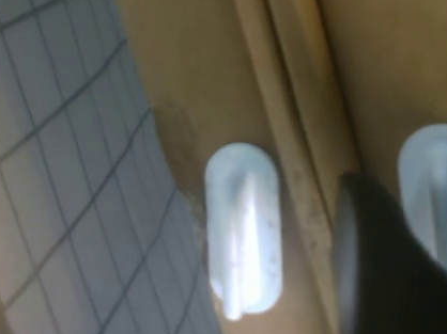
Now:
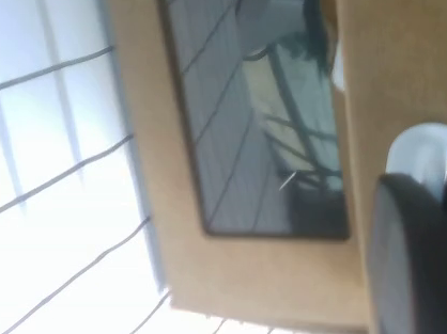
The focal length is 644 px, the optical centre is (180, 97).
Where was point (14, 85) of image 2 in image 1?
out of view
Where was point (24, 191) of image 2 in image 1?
out of view
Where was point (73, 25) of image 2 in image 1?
out of view
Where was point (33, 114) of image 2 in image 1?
out of view
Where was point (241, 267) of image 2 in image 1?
out of view
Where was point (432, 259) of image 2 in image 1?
on the gripper
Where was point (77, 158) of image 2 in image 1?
out of view
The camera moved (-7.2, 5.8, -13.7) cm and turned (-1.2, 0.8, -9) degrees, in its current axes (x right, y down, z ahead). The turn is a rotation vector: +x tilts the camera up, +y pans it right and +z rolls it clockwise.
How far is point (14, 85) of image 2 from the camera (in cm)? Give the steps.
In image 1: out of view, so can't triangulate
Depth by eye ≈ 27.9 cm
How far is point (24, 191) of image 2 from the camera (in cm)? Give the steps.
In image 1: out of view, so can't triangulate
Depth by eye ≈ 28.0 cm
